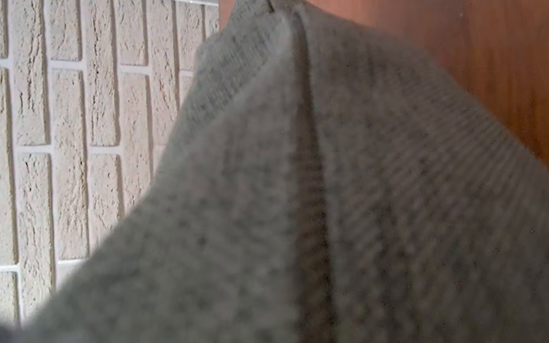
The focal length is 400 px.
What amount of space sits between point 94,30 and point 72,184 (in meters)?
0.220

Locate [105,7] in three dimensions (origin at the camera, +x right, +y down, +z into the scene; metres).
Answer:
(-0.253, -0.229, 0.672)

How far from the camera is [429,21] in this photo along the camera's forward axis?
0.523 feet

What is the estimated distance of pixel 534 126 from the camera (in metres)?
0.112

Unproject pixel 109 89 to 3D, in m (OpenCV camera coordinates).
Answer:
(-0.249, -0.112, 0.657)

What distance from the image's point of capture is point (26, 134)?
2.027ft

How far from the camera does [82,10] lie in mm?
663

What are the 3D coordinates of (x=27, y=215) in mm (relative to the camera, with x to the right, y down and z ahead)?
(-349, 64, 603)

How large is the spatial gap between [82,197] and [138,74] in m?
0.197

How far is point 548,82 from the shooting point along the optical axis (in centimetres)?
10.9

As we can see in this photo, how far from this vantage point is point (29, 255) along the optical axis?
598 millimetres

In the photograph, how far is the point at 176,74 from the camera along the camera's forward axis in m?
0.689

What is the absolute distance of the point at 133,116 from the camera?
0.663 meters

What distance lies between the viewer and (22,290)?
589 millimetres
